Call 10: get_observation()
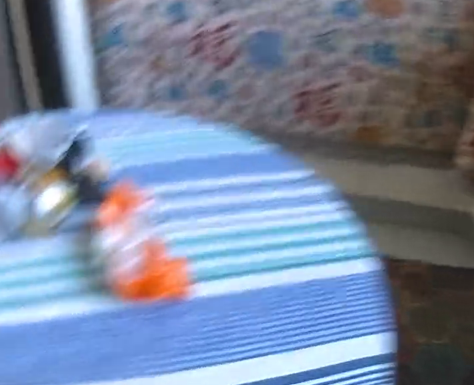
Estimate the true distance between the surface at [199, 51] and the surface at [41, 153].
It comes to 70.3 cm.
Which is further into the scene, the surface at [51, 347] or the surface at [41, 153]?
I think the surface at [41, 153].
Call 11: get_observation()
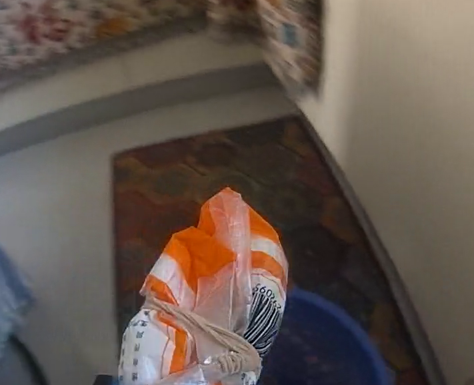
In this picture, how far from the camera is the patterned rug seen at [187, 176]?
91.3 cm or so.
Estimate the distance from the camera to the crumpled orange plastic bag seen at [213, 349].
11.6 cm from the camera.
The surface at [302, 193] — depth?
85.8 cm.
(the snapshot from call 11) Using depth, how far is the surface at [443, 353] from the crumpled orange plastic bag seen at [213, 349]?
It comes to 48.0 cm.
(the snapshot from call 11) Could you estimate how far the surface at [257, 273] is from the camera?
I'd estimate 13.5 cm.
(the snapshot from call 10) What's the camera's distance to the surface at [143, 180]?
Somewhere near 39.1 cm.
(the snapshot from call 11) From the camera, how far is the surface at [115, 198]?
Roughly 88.1 cm.
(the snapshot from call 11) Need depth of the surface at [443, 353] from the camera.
46.9 cm from the camera.
